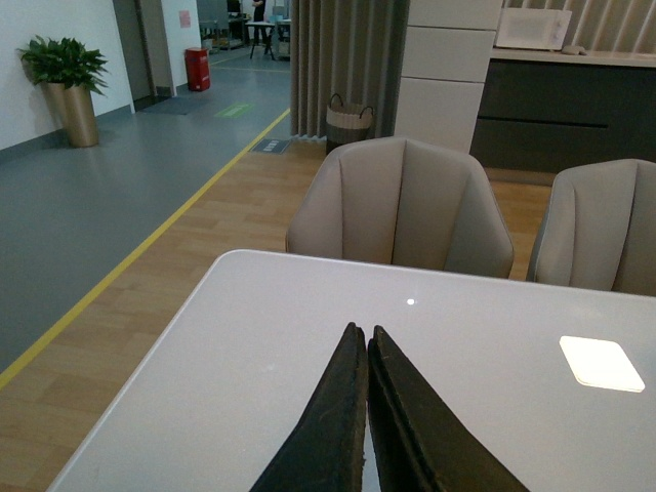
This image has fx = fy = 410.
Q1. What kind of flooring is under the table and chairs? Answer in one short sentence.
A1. The floor there looks like light brown wood planks.

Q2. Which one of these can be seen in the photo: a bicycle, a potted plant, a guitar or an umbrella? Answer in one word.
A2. Plant

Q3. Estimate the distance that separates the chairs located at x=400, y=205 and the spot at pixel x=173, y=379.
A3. 59.5 cm

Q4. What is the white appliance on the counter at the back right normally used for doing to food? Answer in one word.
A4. Heating

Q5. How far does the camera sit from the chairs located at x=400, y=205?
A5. 91.7 cm

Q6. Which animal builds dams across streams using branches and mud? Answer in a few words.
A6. The beaver

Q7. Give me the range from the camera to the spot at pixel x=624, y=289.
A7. 85.9 cm

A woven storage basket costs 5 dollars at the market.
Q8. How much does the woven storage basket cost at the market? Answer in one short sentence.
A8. The basket costs 5 dollars.

